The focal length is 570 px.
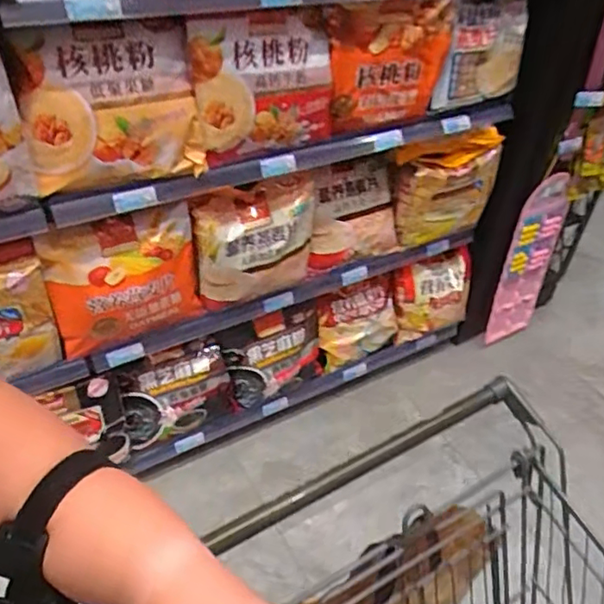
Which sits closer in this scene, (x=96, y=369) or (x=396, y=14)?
(x=396, y=14)

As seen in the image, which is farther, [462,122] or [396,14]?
[462,122]

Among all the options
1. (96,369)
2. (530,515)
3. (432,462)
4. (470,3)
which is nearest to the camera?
(530,515)

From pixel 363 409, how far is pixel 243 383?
17.16 inches

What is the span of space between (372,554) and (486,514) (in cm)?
17.6

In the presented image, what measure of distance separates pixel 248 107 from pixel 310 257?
43.6cm

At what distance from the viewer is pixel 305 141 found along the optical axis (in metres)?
1.26

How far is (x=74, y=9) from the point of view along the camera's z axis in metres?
0.90

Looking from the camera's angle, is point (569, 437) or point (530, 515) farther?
point (569, 437)

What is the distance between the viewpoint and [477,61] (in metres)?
1.30

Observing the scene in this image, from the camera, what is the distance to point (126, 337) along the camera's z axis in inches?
51.93

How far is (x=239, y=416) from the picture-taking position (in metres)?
1.68

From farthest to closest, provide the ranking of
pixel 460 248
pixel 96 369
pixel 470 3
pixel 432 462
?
pixel 460 248, pixel 432 462, pixel 96 369, pixel 470 3

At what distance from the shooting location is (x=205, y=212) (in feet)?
4.13

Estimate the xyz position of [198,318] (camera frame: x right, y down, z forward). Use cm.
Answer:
(-25.6, 4.2, 142.5)

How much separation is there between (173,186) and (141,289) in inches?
9.46

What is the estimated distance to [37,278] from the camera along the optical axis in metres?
1.14

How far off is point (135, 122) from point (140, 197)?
15.3cm

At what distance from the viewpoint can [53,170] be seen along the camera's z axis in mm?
1038

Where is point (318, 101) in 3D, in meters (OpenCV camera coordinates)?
(0.035, -0.416, 1.190)

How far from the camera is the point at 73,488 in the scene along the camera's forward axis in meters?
0.35

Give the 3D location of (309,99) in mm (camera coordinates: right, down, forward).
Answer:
(15, -422, 1196)

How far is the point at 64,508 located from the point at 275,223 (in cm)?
108.4
